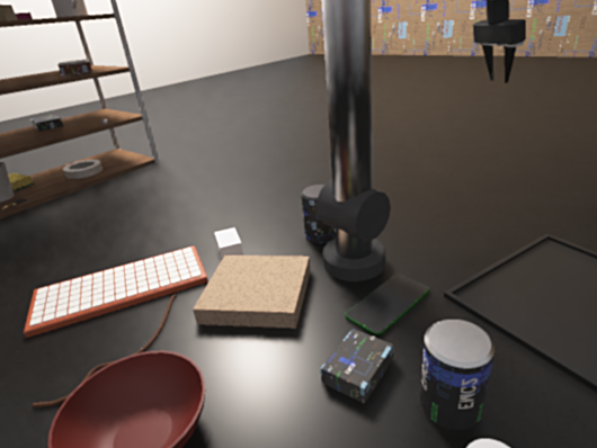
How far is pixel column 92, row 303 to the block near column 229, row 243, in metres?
0.261m.
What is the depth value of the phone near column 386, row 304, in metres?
0.666m.
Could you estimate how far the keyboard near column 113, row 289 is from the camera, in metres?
0.763m.
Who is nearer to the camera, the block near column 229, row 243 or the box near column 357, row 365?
The box.
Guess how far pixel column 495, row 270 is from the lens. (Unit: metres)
0.725m.
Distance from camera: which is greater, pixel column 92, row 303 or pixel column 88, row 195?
Pixel column 88, row 195.
